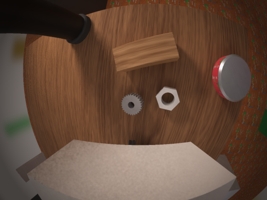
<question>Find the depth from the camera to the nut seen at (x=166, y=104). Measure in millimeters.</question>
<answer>188mm</answer>
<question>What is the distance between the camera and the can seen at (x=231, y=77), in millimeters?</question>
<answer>120mm</answer>
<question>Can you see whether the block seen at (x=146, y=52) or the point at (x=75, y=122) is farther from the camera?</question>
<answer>the point at (x=75, y=122)</answer>
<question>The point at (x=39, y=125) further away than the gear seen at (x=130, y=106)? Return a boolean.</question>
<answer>true</answer>
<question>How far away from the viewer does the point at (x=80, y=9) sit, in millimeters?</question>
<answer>721mm</answer>
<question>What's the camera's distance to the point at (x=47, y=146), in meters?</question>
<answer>0.502m</answer>
